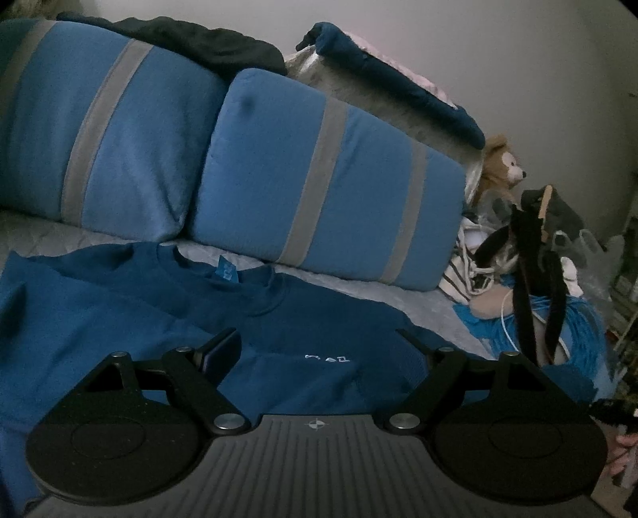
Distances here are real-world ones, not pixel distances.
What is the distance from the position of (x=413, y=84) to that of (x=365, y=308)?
499mm

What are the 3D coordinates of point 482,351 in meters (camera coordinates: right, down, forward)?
(0.344, 0.178, 0.525)

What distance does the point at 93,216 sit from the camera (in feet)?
1.126

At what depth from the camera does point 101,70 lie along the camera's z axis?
0.274 metres

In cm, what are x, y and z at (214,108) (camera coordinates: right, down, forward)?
(-16.8, -25.9, 41.5)

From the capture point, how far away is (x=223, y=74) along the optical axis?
414 mm

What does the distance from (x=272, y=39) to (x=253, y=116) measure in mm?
398

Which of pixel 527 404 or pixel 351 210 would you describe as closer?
pixel 527 404

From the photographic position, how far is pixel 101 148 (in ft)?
1.021

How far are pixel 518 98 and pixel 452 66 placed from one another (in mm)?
401

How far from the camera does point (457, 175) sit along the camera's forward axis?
2.097 ft

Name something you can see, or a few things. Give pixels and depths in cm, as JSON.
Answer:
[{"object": "dark blue long-sleeved cotton shirt", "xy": [278, 318], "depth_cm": 37.9}, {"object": "tan plush bear", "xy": [503, 163], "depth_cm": 86.6}, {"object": "black strap", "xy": [526, 287], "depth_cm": 57.4}]

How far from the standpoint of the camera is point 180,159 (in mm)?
387

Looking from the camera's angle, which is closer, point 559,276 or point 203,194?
point 203,194

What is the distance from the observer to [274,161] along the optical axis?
0.456 meters

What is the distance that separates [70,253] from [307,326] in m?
0.326

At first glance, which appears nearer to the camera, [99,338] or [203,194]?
[99,338]

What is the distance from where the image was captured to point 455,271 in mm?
682
